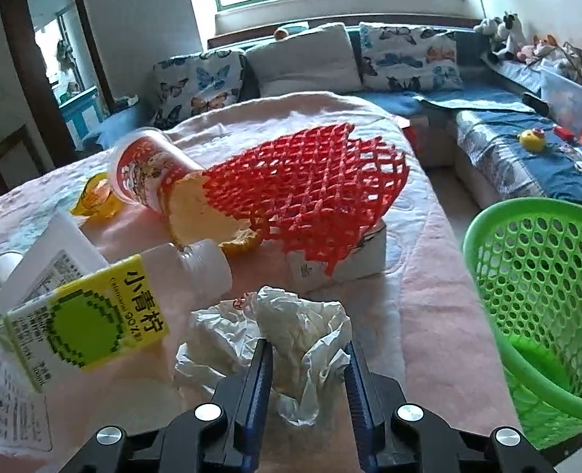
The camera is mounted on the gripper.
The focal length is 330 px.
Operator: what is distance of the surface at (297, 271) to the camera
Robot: 0.209 metres.
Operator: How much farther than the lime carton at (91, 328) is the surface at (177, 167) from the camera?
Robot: 0.127 metres.
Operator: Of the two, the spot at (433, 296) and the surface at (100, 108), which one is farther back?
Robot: The surface at (100, 108).
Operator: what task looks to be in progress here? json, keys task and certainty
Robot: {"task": "probably picking up or clearing loose items from the cloth-covered surface, maybe into the basket", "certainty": "low, a single frame doesn't confirm it"}
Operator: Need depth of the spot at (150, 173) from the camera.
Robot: 0.292 metres.
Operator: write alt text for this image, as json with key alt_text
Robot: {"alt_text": "Black gripper fingers near a crumpled pale wrapper on a cloth-covered surface, with red mesh, packaging and a green basket nearby and a blue sofa with cushions behind"}
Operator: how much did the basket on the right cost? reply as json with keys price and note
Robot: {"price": null, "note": "can't tell, a photo doesn't show what it cost"}
